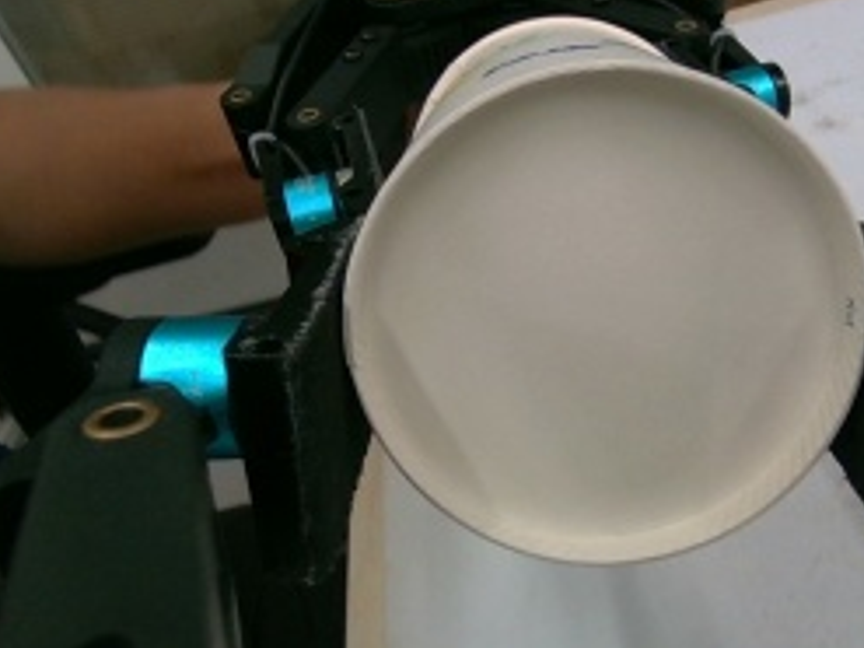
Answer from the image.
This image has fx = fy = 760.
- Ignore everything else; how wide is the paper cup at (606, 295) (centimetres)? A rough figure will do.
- 6 centimeters.
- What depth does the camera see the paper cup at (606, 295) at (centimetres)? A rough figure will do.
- 8 centimeters.
